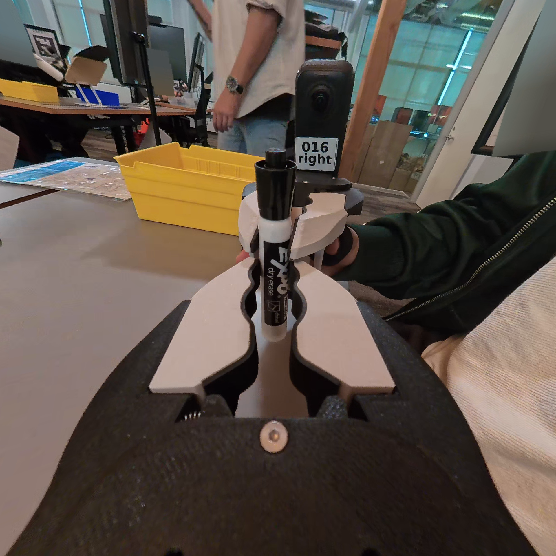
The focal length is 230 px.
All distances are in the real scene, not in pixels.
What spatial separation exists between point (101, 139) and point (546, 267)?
5.711 meters

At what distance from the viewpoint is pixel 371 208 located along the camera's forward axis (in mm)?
3085

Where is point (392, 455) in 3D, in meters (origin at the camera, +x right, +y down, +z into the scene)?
(0.023, 0.036, 0.047)

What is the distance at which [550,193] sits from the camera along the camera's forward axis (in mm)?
248

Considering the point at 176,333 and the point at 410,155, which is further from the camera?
the point at 410,155

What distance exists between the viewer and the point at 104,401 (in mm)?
60

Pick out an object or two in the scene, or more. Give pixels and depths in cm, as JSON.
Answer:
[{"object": "marker", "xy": [274, 264], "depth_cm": 12.2}, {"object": "grey table", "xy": [75, 270], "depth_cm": 29.1}, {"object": "yellow bin", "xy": [180, 192], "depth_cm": 37.7}]

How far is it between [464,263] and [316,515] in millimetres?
343

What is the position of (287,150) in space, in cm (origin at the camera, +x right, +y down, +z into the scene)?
(7.0, -90.0, 164.5)

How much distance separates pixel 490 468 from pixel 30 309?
0.441 m

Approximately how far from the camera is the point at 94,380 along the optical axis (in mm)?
189

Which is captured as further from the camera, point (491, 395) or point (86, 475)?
point (491, 395)

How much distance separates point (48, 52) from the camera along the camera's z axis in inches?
92.94

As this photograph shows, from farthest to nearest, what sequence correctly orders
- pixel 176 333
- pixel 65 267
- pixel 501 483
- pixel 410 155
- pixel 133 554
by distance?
1. pixel 410 155
2. pixel 65 267
3. pixel 501 483
4. pixel 176 333
5. pixel 133 554

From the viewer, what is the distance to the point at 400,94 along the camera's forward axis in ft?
13.974

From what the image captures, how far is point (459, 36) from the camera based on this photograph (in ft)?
12.447

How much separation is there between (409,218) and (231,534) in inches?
13.04

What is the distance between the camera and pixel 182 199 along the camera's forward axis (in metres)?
0.385
